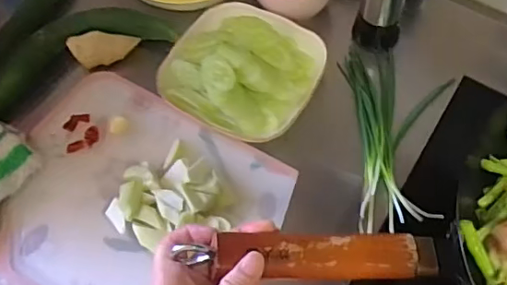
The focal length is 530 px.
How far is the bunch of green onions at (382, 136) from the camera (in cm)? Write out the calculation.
Endpoints: (370, 52), (392, 232)
True span ≈ 21.9 cm
Apparent span = √((392 − 370)² + (232 − 52)²) = 181 px
Distance from the camera = focal length × true span ÷ apparent span = 530 × 21.9 ÷ 181 = 64.1 cm
